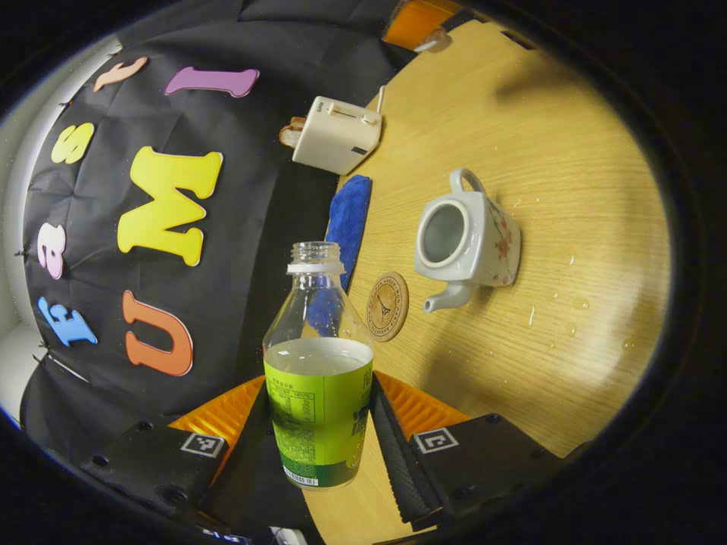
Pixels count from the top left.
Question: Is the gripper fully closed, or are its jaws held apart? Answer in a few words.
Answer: Partly open, gripping an object

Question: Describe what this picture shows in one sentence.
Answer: A gripper holds a clear plastic bottle with a green label over a wooden table with a white teapot, a round coaster, a blue cloth and a toaster, beside a black backdrop decorated with colorful letters.

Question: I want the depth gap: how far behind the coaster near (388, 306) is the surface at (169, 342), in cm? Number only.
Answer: 19.4

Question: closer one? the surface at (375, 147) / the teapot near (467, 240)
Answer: teapot near (467, 240)

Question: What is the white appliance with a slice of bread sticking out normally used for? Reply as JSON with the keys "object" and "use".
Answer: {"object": "toaster", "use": "toasting bread"}

